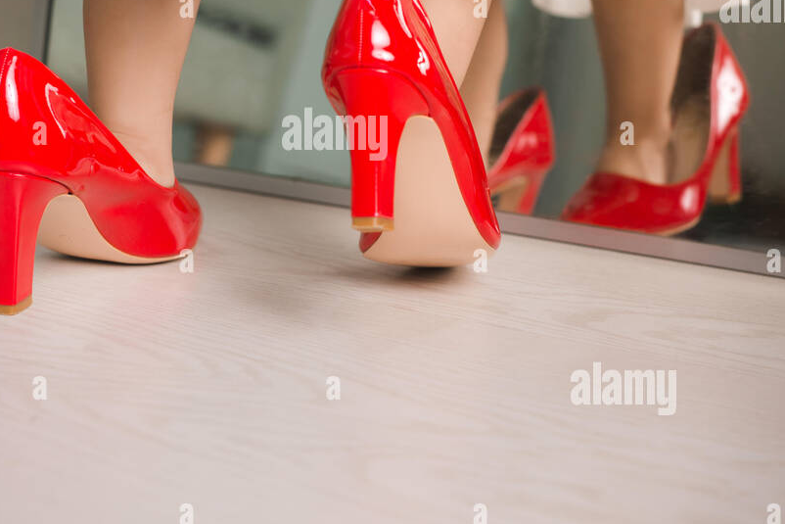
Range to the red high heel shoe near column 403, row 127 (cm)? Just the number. 76.7
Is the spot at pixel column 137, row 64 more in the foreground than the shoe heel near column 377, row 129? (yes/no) No
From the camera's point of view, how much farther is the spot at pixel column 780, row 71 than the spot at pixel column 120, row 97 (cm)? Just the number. 19.2
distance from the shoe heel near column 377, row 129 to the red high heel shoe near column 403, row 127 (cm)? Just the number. 2.3
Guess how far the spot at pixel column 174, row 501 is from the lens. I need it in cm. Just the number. 58.6
